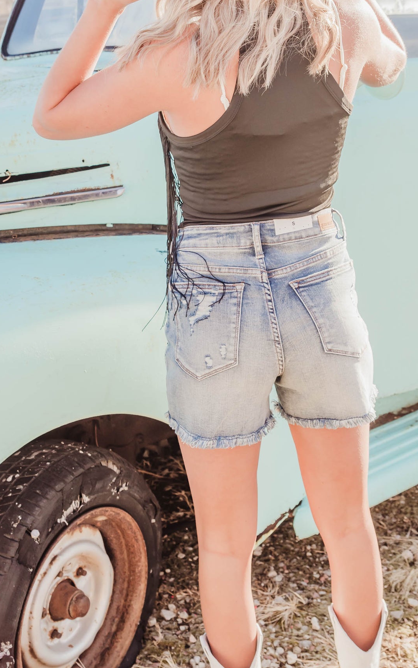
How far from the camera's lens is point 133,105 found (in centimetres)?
118

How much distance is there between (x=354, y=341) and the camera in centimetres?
134

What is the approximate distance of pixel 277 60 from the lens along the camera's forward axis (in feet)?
3.74

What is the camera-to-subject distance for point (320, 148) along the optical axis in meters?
1.26

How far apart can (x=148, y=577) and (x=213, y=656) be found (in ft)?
1.61

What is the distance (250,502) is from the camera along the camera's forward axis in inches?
56.1

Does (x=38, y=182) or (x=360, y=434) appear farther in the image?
(x=38, y=182)

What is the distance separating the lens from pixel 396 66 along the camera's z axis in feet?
4.79

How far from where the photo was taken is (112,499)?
1805mm

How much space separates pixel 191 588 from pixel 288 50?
1744 mm

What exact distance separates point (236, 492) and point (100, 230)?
843 mm

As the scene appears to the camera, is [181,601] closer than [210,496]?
No

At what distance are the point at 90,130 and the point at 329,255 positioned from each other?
19.0 inches

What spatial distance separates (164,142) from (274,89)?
274 mm

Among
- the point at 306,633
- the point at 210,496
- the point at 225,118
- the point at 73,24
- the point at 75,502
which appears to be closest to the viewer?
the point at 225,118

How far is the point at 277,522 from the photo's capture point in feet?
6.53

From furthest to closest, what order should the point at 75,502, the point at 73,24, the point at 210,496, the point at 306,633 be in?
the point at 73,24
the point at 306,633
the point at 75,502
the point at 210,496

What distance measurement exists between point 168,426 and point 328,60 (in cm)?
111

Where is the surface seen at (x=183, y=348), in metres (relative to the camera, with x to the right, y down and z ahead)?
(-0.05, 0.03, 1.31)

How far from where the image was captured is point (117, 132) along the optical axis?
1.88 metres

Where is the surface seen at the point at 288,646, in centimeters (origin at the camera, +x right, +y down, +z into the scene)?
(24, 94, 212)

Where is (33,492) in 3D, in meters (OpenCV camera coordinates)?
(-0.40, 0.36, 1.65)

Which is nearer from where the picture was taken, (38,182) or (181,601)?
(38,182)
